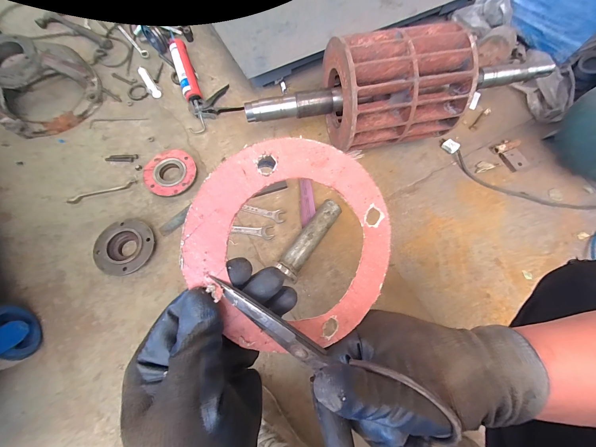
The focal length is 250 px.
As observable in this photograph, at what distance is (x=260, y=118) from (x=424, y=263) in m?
0.61

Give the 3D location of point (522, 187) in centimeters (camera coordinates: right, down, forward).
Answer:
(70.9, -11.2, 79.9)

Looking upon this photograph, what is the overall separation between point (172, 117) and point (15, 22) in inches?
39.85

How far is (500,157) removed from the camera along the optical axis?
0.82 meters

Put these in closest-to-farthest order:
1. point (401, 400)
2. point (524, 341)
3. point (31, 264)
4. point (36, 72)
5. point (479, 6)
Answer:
point (401, 400)
point (524, 341)
point (31, 264)
point (36, 72)
point (479, 6)

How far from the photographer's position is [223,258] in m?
0.17

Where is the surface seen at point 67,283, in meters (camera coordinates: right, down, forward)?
(-0.620, 0.162, 0.681)

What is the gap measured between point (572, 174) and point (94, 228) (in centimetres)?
147.3

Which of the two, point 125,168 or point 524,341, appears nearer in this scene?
point 524,341

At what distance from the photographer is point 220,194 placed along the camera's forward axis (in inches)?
6.38

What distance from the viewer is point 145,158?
0.82 m

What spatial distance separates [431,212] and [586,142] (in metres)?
0.44

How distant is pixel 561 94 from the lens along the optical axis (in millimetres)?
876

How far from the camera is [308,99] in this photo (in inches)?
27.05

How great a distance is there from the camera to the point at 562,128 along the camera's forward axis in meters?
0.74

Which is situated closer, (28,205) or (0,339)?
(0,339)

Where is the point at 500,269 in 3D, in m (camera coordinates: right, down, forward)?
(0.566, 0.128, 0.706)

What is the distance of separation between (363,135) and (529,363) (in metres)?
0.64

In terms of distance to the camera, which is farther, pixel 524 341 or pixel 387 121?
pixel 387 121

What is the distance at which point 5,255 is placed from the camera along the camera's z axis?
0.72m

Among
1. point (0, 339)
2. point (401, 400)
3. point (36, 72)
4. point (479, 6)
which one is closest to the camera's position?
point (401, 400)

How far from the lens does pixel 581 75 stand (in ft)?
2.87

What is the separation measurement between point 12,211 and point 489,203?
1445mm
